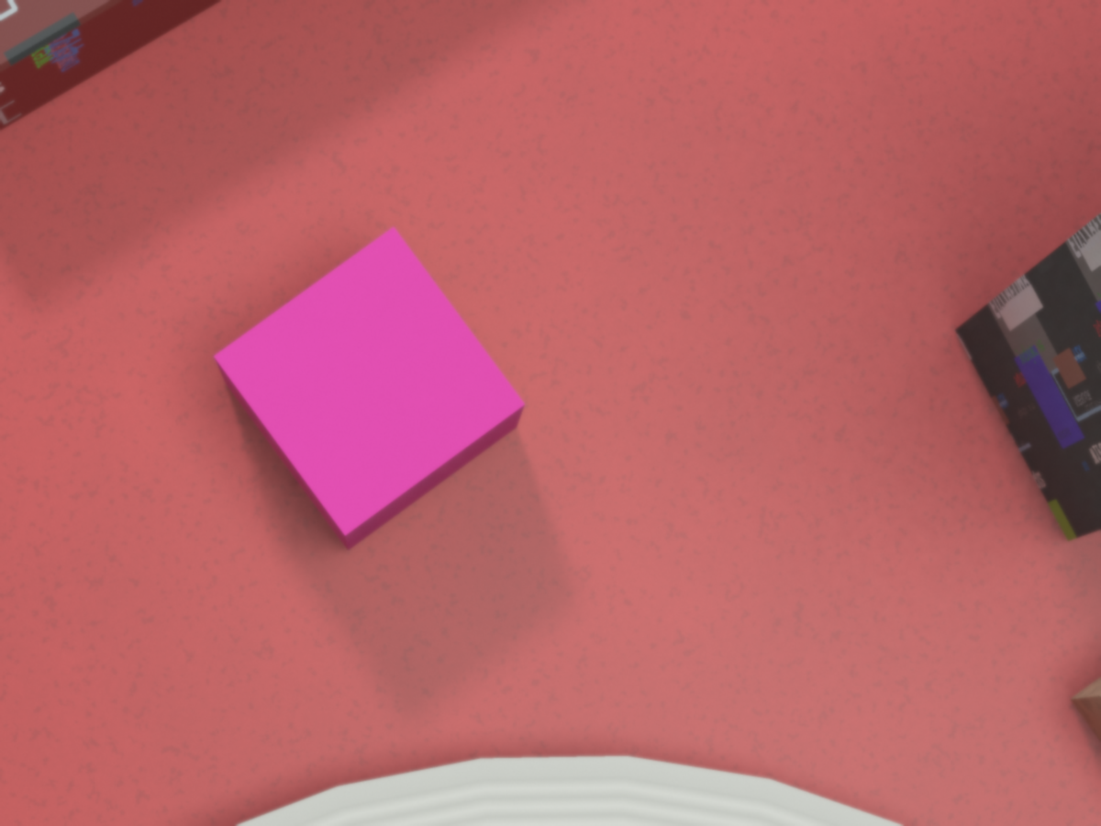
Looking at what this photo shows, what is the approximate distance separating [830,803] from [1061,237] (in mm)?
101

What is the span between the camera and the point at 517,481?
533 mm

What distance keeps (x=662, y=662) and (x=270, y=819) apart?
0.225 feet

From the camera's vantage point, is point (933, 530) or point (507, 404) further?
point (933, 530)

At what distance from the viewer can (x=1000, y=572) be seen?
21.07 inches

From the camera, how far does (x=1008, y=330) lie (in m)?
0.504

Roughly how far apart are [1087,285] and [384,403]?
11.1 cm

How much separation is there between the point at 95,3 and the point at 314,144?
0.050m

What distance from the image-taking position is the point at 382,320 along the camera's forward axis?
501 mm

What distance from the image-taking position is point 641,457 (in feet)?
1.754

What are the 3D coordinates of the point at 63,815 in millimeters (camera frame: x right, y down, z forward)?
(-76, 63, 524)

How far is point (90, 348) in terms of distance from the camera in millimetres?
532

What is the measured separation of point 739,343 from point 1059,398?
0.205 ft

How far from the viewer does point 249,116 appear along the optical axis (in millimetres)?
538

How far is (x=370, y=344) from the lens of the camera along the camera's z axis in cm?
50.1

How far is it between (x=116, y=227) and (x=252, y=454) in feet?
0.140

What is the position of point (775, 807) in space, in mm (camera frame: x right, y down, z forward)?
(35, 60, 512)

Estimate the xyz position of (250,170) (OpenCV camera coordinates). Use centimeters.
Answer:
(-4.8, -3.9, 53.7)

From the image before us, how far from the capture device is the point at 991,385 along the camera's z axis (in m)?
0.532

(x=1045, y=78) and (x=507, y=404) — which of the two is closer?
(x=507, y=404)
